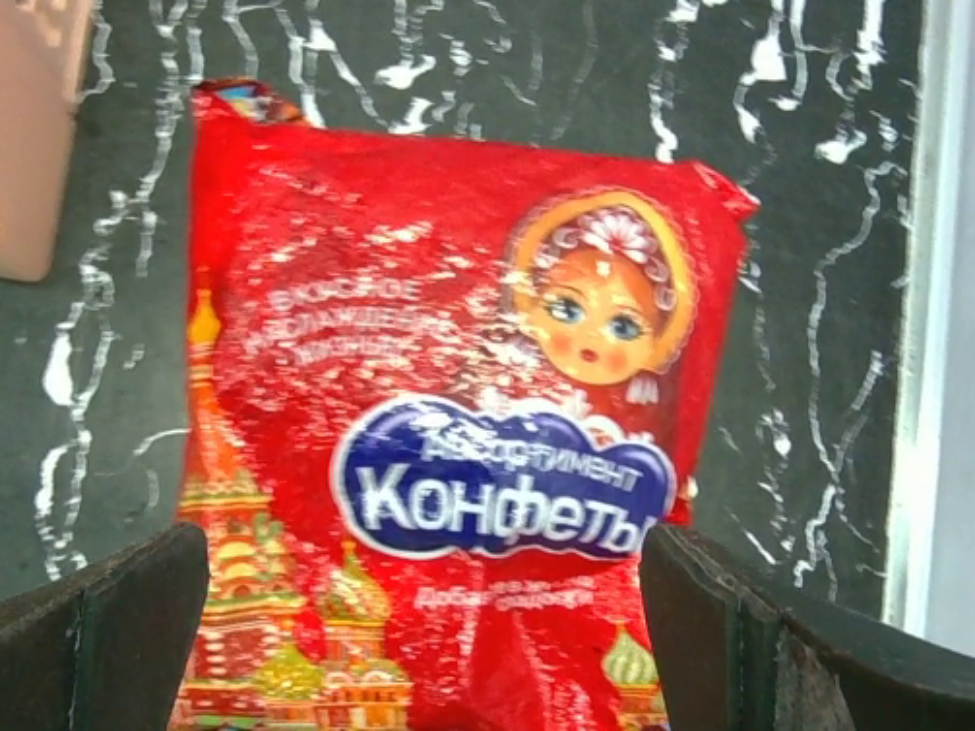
* **fingertip-to-red chip bag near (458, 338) distance (centimetres):** 12
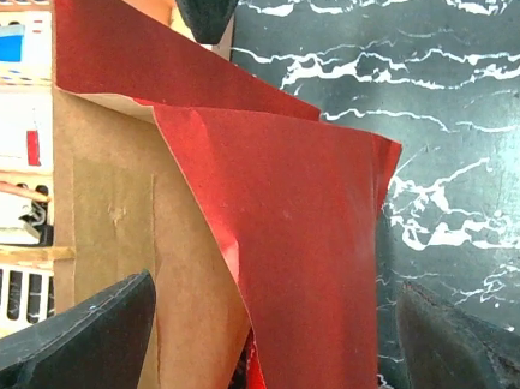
* **fingertip-to-paper bag near (253, 199) distance (centimetres):** 4
